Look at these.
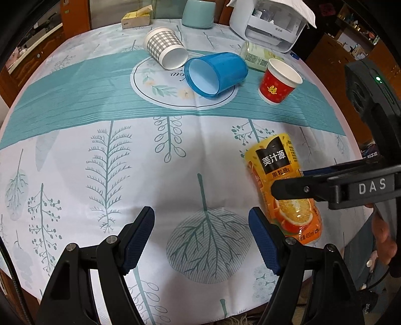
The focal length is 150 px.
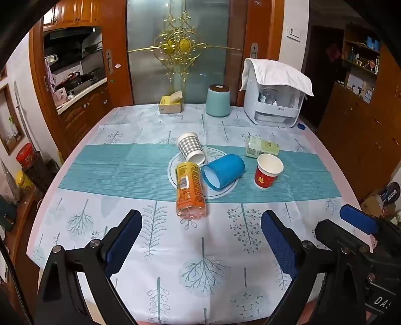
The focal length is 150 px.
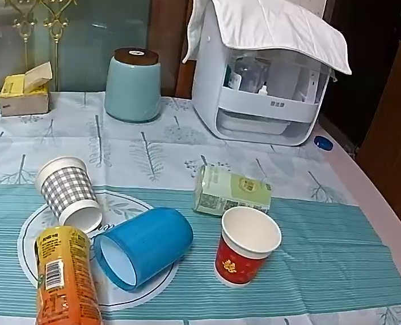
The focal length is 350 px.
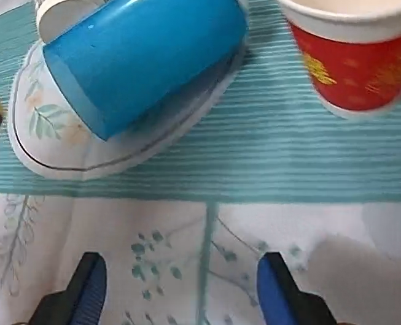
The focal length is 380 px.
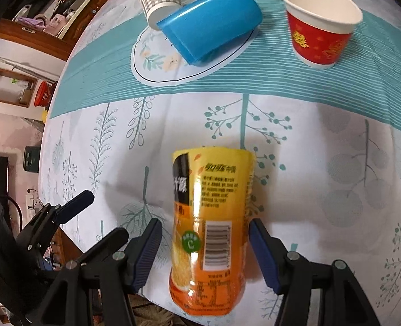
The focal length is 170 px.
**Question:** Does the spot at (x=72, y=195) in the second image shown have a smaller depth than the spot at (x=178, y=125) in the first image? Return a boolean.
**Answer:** False

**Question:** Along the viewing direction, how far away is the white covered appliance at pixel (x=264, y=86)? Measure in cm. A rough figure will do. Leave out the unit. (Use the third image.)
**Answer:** 67

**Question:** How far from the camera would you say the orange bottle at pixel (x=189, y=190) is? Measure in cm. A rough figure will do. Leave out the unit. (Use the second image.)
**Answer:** 31

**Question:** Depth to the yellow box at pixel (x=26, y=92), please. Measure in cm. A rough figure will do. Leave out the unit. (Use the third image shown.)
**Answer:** 63

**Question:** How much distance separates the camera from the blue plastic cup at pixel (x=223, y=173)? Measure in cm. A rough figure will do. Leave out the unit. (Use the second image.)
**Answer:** 36

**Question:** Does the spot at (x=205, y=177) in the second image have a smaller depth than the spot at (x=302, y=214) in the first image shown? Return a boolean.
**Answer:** False

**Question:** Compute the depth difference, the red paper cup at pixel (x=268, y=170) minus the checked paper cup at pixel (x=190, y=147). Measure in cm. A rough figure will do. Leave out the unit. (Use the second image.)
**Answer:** -8

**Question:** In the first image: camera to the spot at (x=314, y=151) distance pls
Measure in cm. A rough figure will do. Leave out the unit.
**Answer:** 24

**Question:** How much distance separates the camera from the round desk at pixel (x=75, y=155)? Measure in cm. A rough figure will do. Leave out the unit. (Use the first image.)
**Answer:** 15

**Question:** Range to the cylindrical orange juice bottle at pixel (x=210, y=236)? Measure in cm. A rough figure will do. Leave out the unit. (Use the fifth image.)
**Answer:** 10

